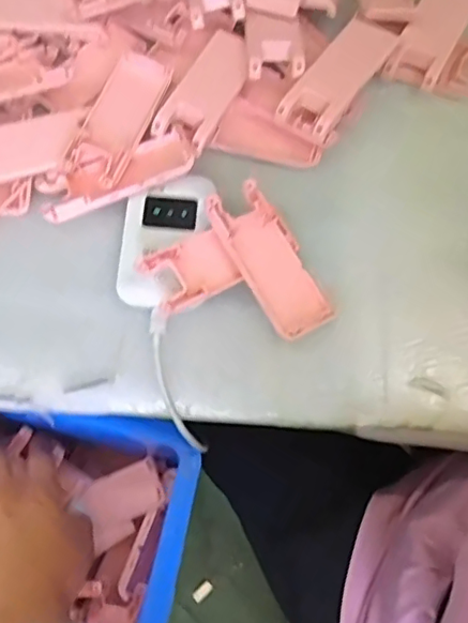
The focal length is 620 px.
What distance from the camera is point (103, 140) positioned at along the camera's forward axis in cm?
42.1

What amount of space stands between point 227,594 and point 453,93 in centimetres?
87.7

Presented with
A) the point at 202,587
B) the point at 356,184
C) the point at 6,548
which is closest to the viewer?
the point at 6,548

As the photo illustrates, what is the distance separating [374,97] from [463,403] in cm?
22.0

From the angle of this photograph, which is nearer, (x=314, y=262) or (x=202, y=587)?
(x=314, y=262)

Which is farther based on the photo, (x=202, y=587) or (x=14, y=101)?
(x=202, y=587)

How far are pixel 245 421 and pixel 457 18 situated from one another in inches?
12.80

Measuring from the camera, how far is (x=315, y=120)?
420 mm

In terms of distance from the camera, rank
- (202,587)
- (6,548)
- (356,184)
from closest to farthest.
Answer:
(6,548) < (356,184) < (202,587)

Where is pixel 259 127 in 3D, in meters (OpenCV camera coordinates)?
(0.018, -0.128, 0.440)

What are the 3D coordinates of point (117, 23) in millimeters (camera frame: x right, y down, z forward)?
(-85, -210, 458)

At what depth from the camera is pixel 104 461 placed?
1.742 ft

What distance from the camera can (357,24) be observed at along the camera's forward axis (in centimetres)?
44.8

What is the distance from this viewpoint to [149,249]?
0.393 meters

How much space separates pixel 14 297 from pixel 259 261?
0.519 feet

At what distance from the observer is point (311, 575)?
47.6 cm

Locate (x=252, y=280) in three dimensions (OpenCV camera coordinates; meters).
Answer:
(0.011, -0.019, 0.388)

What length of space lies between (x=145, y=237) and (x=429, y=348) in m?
0.192

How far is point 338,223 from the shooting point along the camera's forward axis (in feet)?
1.354

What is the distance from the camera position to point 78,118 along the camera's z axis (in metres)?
0.424

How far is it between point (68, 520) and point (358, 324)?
0.241 meters

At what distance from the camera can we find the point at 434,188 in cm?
43.9
